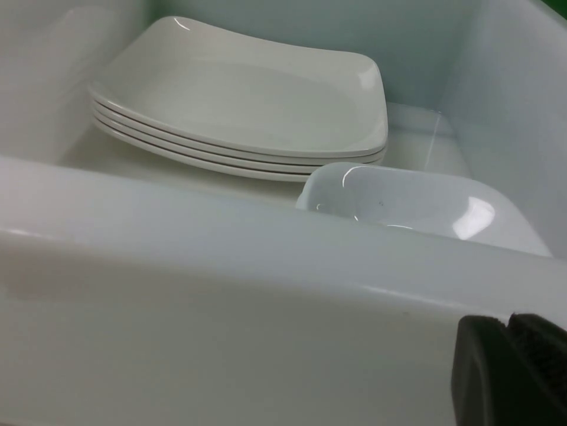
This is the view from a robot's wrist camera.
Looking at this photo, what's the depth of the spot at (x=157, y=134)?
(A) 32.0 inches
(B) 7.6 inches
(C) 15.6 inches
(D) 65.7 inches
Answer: (C) 15.6 inches
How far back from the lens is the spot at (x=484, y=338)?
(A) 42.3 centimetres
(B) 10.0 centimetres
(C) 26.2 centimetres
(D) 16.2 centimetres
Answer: (B) 10.0 centimetres
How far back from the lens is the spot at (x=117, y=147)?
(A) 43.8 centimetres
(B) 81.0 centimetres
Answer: (A) 43.8 centimetres
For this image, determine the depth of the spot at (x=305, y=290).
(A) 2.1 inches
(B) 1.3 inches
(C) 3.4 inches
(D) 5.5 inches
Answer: (D) 5.5 inches
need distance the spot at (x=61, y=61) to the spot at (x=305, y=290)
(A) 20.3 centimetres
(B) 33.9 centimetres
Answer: (B) 33.9 centimetres
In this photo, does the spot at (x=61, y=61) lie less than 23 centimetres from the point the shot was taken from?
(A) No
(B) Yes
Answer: (A) No
